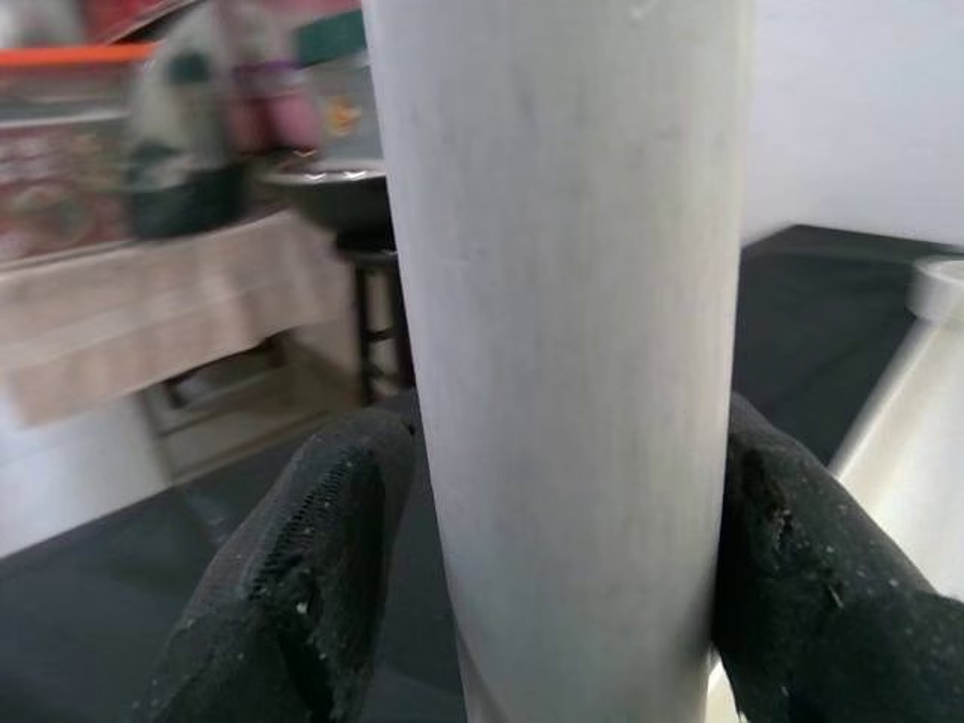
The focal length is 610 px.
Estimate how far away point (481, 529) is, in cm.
6.6
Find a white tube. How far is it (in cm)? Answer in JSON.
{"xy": [564, 134], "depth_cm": 5.1}
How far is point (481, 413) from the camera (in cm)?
6.1
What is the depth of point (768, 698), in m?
0.064
